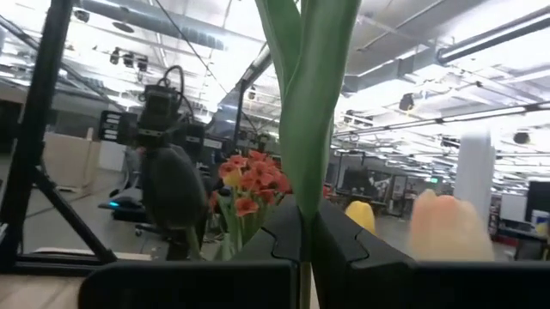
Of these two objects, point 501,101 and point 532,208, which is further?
point 501,101

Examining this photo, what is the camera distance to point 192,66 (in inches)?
183.27

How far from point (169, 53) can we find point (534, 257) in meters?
5.455

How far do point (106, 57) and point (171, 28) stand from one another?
2.193m

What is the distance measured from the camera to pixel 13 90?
4321 mm

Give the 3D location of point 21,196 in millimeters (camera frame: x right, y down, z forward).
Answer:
(-559, 91, 605)

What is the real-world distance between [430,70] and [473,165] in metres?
2.092

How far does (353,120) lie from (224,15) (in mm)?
2939

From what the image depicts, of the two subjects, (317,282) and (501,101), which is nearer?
(317,282)

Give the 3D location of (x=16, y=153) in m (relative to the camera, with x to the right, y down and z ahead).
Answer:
(-0.562, -0.005, 0.598)

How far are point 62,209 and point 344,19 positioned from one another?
0.768 metres

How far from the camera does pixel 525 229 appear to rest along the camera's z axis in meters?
2.658

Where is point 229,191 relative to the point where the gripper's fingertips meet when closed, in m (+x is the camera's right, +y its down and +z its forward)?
(-0.085, 0.040, 0.343)

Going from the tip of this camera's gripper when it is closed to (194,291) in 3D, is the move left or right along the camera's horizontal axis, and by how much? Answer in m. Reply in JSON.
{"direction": "left", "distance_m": 0.021}

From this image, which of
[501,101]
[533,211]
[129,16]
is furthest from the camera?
[501,101]

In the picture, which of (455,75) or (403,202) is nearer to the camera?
(455,75)

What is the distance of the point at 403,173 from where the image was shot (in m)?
5.193

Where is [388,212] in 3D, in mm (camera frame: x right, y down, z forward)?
(2041, 1029, 5034)

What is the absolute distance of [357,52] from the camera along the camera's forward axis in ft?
13.205

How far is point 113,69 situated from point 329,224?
19.240 ft

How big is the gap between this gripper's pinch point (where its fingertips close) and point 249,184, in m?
0.341

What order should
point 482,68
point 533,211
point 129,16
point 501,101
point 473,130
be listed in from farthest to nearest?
point 473,130 → point 501,101 → point 482,68 → point 129,16 → point 533,211

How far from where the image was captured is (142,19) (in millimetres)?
3235

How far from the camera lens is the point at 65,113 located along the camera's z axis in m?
4.857

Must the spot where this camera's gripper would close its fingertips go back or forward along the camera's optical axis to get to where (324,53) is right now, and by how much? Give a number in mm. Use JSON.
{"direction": "back", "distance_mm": 30}

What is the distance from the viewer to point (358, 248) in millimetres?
64

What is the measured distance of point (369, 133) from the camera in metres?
5.301
